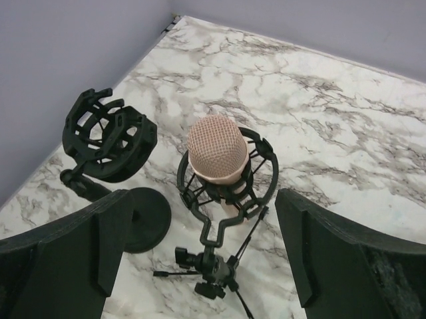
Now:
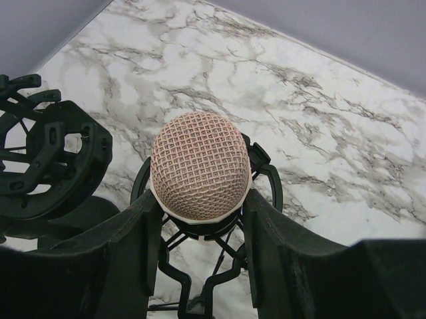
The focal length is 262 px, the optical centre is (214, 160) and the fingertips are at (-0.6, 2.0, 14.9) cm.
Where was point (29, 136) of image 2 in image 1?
[104, 132]
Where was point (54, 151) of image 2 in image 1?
[121, 130]
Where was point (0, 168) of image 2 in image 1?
[88, 147]
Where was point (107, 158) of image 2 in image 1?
[153, 141]
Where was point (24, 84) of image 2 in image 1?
[103, 95]
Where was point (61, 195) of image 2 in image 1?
[123, 161]
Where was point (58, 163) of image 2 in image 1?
[122, 141]
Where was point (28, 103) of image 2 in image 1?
[104, 108]
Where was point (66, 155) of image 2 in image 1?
[127, 135]
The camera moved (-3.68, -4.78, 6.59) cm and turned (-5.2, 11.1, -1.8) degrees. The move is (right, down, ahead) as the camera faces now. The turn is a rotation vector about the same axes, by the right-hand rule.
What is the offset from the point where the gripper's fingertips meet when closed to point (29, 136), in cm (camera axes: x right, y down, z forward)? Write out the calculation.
Match in image 1: (104, 132)
Lens distortion: small
Without the rotation = (104, 132) rotated by (5.2, -11.1, 1.8) degrees = (37, 98)
Shift in y = 98 - 136 = -38 px
Pixels from centre = 98 - 160 = -62 px
Depth = (focal length · move down - pixels from centre · move ahead) / shift = (262 · (-4.78) - (-62) · 6.59) / (-38) = (-1252.36 - (-408.58)) / (-38) = -843.78 / (-38) = 22.2 cm
Right of the camera ≈ -15.9 cm
Down from the camera ≈ -2.1 cm
From the fingertips = (right, down, depth) - fingertips = (-15.9, -2.1, 22.2) - (-0.6, 2.0, 14.9) = (-15.3, -4.1, 7.3) cm
Between the fingers? no
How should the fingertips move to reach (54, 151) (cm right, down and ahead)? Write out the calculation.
Match in image 1: (121, 130)
Lens distortion: small
Without the rotation = (121, 130) rotated by (5.2, -11.1, 1.8) degrees = (58, 97)
Shift in y = 97 - 151 = -54 px
Pixels from centre = 97 - 160 = -63 px
Depth = (focal length · move down - pixels from centre · move ahead) / shift = (262 · (-4.78) - (-63) · 6.59) / (-54) = (-1252.36 - (-415.17)) / (-54) = -837.19 / (-54) = 15.5 cm
Right of the camera ≈ -9.6 cm
Down from the camera ≈ -0.6 cm
From the fingertips = (right, down, depth) - fingertips = (-9.6, -0.6, 15.5) - (-0.6, 2.0, 14.9) = (-9.0, -2.6, 0.6) cm
Between the fingers? no
